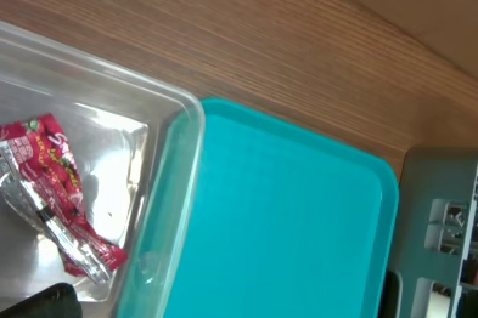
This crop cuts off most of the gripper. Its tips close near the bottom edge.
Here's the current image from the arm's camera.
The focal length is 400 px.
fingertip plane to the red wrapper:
19.3 centimetres.
